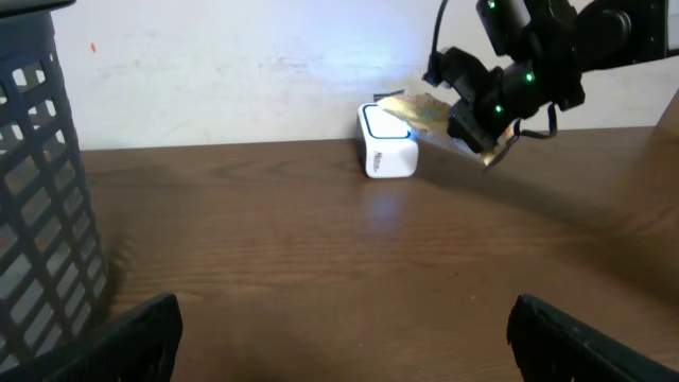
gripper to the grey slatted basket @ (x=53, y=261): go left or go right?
left

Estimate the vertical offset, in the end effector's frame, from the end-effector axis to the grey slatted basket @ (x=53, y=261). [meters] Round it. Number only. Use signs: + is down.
0.08

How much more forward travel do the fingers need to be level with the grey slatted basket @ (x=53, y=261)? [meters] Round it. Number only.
0.12

